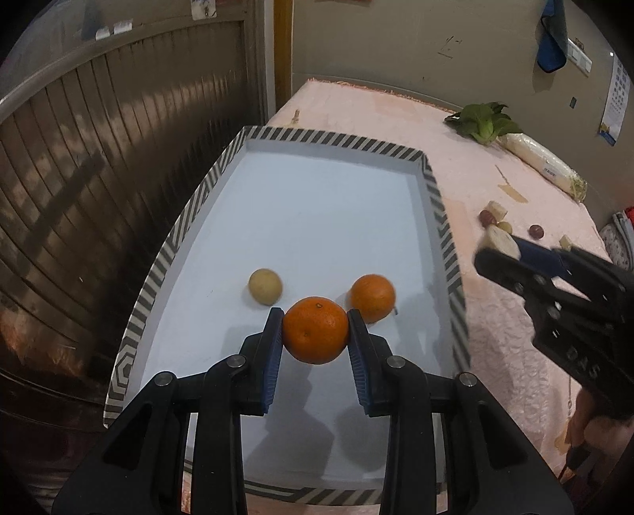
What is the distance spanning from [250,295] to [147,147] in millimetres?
278

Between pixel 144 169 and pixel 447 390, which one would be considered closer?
pixel 447 390

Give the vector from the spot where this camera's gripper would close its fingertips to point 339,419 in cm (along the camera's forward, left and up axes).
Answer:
(0.3, -1.7, -7.0)

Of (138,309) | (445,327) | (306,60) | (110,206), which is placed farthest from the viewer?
(306,60)

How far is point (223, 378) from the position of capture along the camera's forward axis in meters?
0.069

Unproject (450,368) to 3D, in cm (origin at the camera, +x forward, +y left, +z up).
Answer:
(14.3, -9.9, -7.9)

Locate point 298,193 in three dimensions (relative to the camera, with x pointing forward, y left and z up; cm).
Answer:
(24.6, 1.6, 6.8)

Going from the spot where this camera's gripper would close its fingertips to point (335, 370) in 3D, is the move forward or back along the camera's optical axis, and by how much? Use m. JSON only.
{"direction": "forward", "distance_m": 0.022}

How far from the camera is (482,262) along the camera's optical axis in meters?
0.123

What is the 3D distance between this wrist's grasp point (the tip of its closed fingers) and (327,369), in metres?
0.047

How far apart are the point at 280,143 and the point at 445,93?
0.668 meters

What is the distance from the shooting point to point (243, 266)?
194 millimetres

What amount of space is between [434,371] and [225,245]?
0.655ft

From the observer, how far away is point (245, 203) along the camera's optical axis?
234 millimetres

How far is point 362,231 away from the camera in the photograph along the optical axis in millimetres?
222

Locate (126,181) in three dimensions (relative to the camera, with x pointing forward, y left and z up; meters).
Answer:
(0.242, 0.248, 0.103)

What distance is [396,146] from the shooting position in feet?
0.840

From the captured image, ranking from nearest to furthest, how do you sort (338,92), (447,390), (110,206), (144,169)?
(447,390) < (110,206) < (144,169) < (338,92)

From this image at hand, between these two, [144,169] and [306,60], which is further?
[306,60]

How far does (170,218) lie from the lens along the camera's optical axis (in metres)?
0.362

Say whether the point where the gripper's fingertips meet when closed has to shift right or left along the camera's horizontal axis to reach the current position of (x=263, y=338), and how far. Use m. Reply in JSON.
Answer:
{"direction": "left", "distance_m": 0.020}

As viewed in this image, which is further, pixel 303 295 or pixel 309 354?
pixel 303 295

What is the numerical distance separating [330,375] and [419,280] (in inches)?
4.30

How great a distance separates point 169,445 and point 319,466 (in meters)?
0.118

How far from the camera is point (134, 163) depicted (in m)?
0.246

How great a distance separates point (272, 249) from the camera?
0.673ft

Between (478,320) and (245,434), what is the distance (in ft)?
0.681
